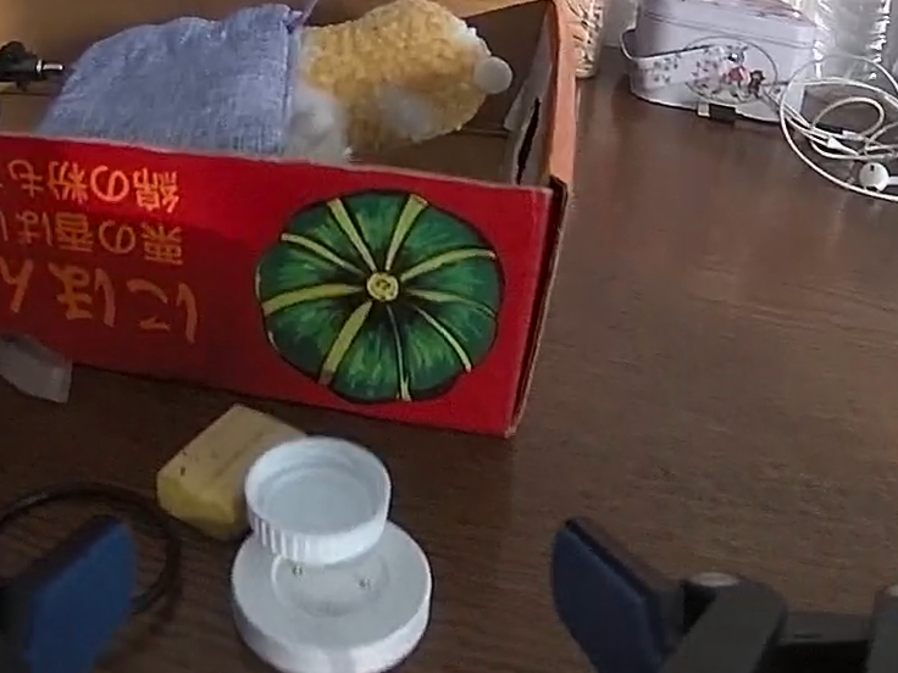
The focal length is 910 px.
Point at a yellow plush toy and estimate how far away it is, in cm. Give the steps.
Pixel: (402, 74)
Opposite edges: (368, 13), (408, 144)
Apparent size = sqrt((408 - 368)^2 + (144 - 13)^2) = 137 px
Physical size: about 5.2 cm
Depth = focal length * physical size / apparent size = 910 * 5.2 / 137 = 34.5 cm
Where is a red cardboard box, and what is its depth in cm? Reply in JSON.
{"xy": [388, 289], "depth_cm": 21.5}
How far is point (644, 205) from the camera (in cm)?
36.8
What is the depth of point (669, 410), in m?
0.248
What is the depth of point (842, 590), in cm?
18.8
